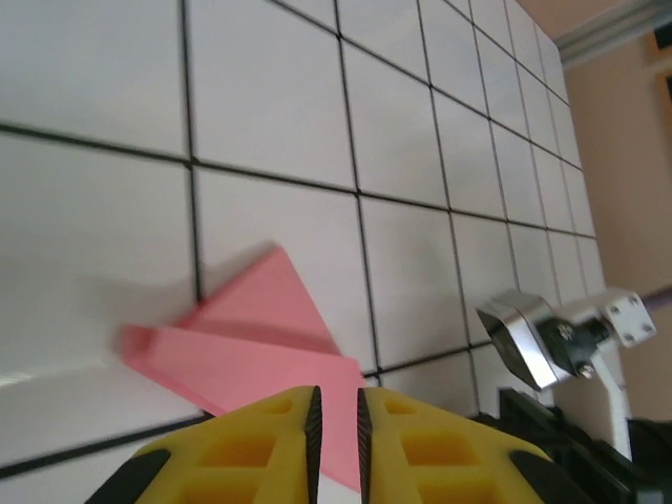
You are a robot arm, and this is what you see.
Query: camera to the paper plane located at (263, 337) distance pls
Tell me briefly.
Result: The paper plane located at (263, 337) appears at a camera distance of 6.9in.
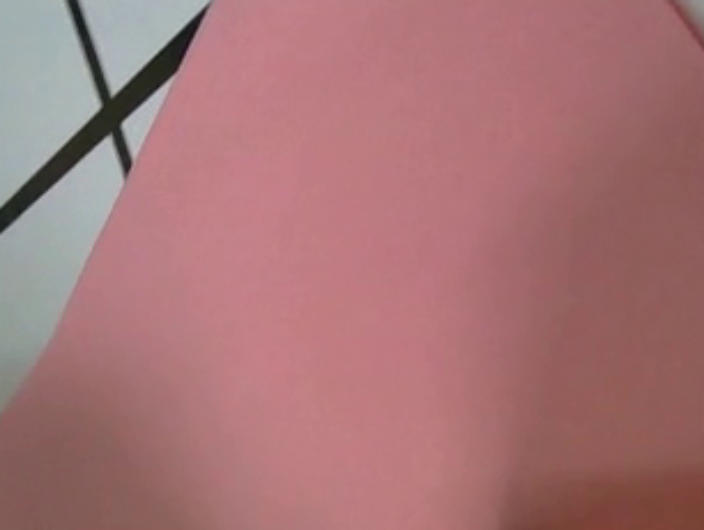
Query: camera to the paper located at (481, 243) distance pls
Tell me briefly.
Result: The paper located at (481, 243) appears at a camera distance of 3.4in.
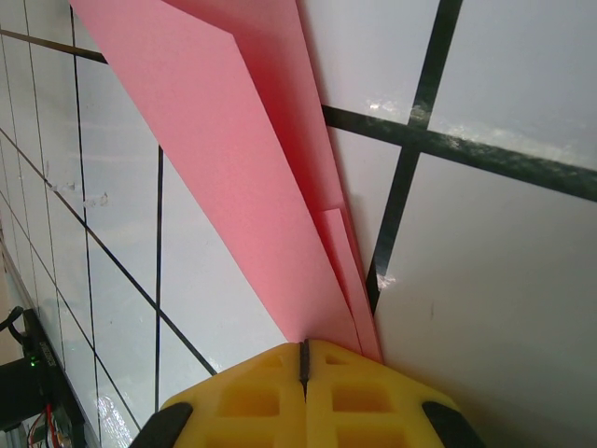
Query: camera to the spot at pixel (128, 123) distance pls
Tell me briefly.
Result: The spot at pixel (128, 123) appears at a camera distance of 6.2in.
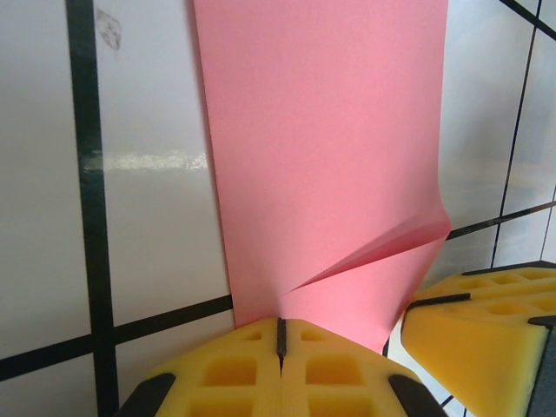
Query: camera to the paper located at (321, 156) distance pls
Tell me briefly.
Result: The paper located at (321, 156) appears at a camera distance of 3.7in.
